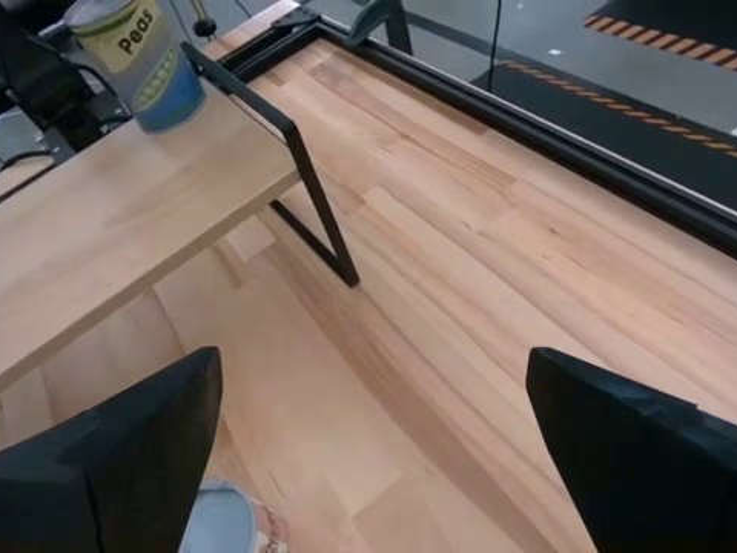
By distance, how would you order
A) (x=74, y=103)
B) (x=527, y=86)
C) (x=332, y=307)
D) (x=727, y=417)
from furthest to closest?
(x=527, y=86)
(x=74, y=103)
(x=332, y=307)
(x=727, y=417)

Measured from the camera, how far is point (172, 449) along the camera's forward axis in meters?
0.079

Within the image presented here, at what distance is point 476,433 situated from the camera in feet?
1.164

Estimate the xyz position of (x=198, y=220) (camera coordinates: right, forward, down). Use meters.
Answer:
(-0.117, 0.335, -0.038)

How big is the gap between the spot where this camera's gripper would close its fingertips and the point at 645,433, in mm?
51

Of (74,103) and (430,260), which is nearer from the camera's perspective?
(430,260)

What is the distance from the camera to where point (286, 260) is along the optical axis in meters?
0.496

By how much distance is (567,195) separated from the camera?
1.522ft

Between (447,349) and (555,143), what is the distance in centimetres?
23.3

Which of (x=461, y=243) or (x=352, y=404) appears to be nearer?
(x=352, y=404)

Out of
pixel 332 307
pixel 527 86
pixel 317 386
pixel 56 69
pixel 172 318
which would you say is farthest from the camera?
pixel 527 86

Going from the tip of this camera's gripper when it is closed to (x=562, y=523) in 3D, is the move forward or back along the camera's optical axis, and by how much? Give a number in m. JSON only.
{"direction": "forward", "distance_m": 0.203}

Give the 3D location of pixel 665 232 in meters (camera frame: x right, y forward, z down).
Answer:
(0.239, 0.418, -0.035)

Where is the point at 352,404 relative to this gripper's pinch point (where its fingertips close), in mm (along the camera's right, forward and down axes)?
(-16, 280, 81)

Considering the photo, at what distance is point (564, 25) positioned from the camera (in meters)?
2.110

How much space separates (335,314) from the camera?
0.444 meters

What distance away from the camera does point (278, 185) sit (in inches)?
13.44

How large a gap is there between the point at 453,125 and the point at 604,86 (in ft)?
5.095

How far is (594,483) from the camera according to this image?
0.287 feet

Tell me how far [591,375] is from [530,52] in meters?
2.253

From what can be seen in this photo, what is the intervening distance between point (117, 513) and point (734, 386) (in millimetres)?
388

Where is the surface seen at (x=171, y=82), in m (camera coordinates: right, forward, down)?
(-0.155, 0.381, -0.152)

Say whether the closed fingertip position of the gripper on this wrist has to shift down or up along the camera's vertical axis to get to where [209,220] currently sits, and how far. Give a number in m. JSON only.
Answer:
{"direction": "up", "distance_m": 0.057}

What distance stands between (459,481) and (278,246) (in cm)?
28.6

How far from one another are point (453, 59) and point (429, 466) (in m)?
2.143

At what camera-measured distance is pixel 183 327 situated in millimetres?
475
